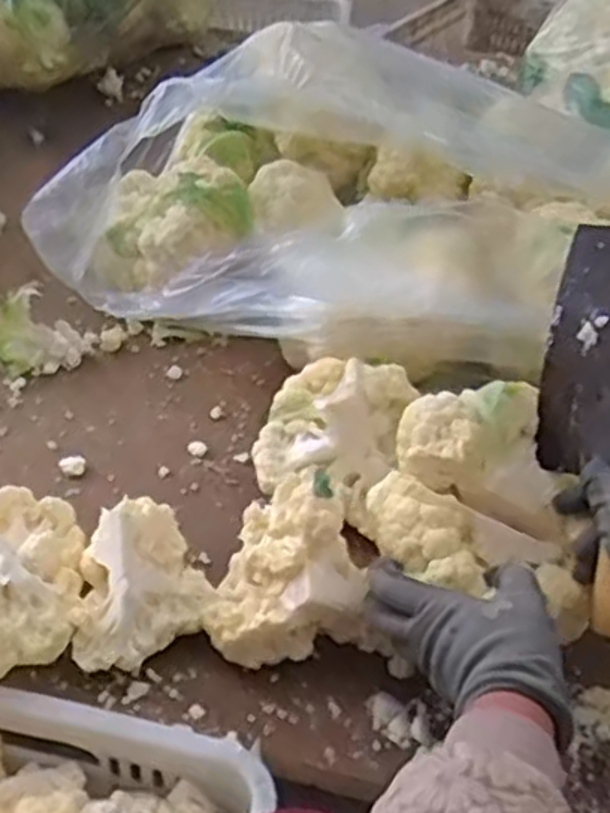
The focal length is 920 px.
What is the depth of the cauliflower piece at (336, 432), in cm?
75.6
